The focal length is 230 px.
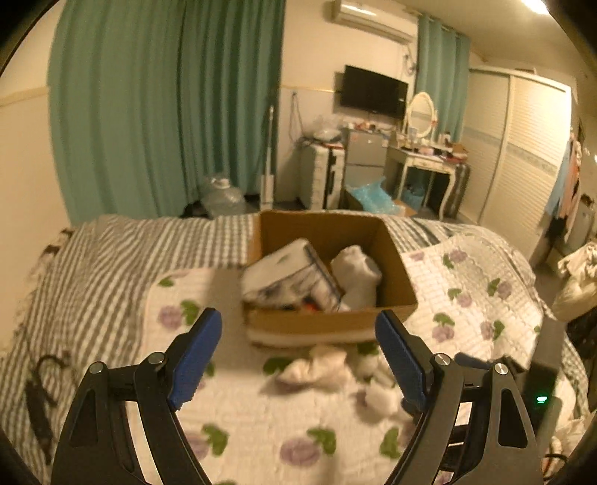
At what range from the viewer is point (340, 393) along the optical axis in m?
0.263

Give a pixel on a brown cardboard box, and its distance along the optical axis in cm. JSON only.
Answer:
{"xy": [336, 323], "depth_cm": 25.2}

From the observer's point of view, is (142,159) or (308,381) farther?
(142,159)

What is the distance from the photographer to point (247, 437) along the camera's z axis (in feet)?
0.660

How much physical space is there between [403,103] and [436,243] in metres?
2.069

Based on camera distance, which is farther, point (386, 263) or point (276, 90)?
point (276, 90)

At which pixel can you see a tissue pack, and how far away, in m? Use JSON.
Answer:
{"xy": [287, 278], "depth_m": 0.226}

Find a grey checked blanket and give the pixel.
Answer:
(93, 276)

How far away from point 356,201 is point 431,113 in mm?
1516

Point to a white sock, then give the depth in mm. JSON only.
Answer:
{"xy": [356, 271], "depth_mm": 352}

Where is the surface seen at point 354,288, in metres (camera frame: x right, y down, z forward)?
(0.093, 0.059, 0.355)

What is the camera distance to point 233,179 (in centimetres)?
211.3

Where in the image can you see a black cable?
(41, 396)

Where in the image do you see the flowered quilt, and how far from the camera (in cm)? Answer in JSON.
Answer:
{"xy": [239, 422], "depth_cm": 21.5}

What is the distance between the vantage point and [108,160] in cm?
72.7

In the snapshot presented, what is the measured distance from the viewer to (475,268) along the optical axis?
412mm

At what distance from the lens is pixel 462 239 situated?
483mm

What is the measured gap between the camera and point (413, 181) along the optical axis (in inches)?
87.83

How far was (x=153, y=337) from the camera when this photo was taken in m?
0.279

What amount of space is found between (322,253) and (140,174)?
1.241 meters

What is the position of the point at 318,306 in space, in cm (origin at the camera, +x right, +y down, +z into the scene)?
(2.6, 6.2, 25.2)

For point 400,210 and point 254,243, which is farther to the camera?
point 400,210

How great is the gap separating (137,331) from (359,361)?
0.333 m
